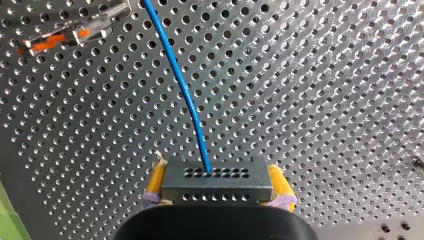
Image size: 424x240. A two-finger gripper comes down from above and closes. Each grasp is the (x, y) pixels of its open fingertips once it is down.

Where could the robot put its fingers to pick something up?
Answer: [[58, 6], [80, 57]]

